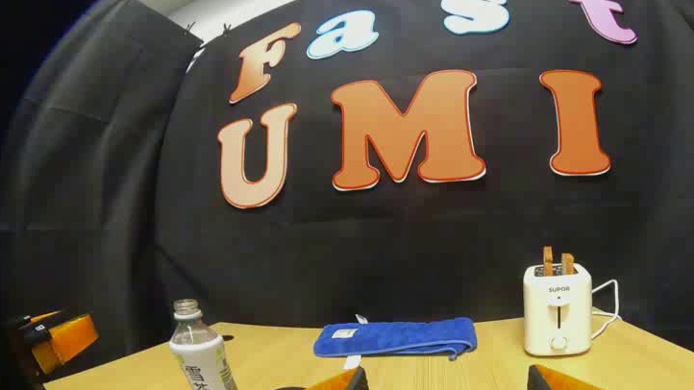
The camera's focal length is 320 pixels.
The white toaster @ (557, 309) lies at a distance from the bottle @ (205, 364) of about 52.5 cm.
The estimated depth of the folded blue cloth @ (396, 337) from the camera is 58.1 cm.
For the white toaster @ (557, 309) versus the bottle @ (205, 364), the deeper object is the white toaster.
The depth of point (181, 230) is 99.1 cm.
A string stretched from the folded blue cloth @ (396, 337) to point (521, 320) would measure 33.9 cm.
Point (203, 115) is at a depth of 107.9 cm.
